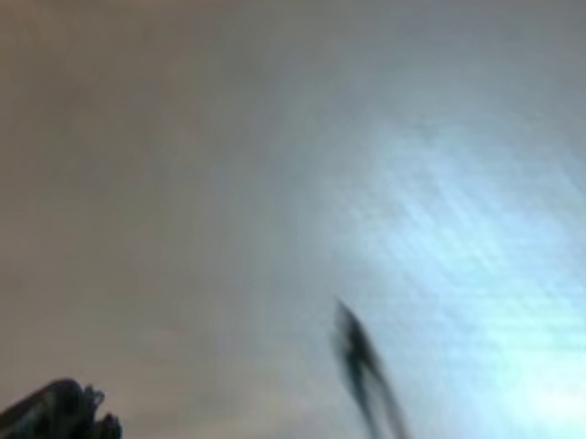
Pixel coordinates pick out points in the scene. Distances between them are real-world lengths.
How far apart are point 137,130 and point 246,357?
0.107 meters

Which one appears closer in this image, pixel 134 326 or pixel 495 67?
pixel 495 67

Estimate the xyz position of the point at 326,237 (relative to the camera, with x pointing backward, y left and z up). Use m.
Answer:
(-0.286, -0.014, -0.007)

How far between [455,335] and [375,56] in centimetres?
11.6

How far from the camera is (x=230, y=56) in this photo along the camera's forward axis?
264 millimetres

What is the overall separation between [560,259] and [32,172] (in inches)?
8.39

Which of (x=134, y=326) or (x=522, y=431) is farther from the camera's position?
(x=134, y=326)

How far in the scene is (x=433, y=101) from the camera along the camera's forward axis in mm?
246

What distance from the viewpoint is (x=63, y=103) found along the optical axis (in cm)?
29.7

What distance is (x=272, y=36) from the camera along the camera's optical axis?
0.256 metres

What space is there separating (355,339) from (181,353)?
8.0 cm

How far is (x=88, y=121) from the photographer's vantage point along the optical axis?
0.297 m

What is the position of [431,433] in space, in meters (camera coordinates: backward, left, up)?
(-0.314, -0.060, -0.092)

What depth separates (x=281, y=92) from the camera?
0.865ft

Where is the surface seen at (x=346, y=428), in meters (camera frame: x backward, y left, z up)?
(-0.328, -0.025, -0.091)

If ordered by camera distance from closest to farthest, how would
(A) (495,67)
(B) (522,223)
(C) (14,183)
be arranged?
1. (A) (495,67)
2. (B) (522,223)
3. (C) (14,183)

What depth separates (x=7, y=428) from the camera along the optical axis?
8.6 centimetres

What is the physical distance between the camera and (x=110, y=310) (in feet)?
1.110

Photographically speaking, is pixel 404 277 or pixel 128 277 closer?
pixel 404 277

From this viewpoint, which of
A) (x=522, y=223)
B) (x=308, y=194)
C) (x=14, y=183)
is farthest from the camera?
(x=14, y=183)

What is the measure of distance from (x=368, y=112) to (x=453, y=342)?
0.330 ft

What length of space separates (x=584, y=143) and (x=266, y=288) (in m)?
0.141

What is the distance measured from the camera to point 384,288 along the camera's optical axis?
0.288 m
